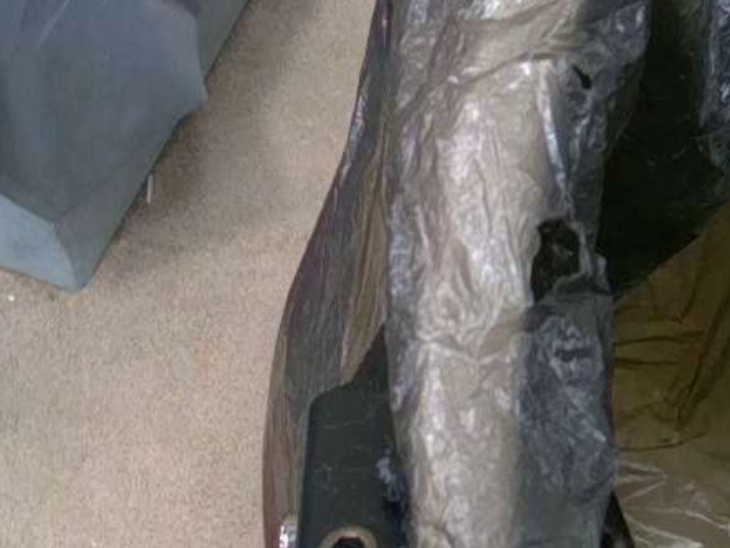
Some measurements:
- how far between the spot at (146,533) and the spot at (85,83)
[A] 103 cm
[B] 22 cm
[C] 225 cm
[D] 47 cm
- B
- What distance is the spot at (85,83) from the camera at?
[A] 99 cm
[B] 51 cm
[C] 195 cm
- B
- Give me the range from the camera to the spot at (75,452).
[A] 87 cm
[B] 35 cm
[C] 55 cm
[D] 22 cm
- C
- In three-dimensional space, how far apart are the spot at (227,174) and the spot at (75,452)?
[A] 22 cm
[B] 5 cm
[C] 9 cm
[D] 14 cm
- A
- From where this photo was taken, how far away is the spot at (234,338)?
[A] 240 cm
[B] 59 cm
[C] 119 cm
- B
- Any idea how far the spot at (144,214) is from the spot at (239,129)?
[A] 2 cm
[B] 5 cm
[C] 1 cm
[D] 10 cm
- D
